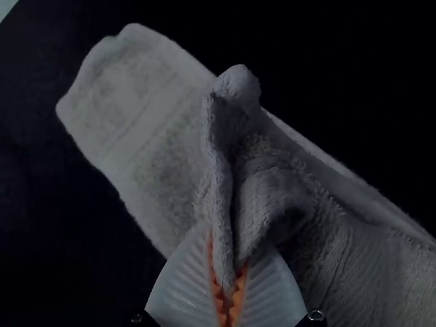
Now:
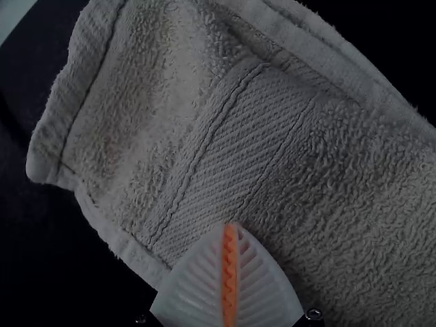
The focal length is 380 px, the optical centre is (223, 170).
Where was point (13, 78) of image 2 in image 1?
out of view
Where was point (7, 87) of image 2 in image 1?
out of view
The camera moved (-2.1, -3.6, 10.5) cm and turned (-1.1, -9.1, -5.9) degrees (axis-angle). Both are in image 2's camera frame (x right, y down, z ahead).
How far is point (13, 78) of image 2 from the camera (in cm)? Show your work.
Match in image 1: out of view, so can't triangulate
Depth ≈ 29.7 cm
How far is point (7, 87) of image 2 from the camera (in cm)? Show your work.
Match in image 1: out of view, so can't triangulate
Depth ≈ 29.8 cm
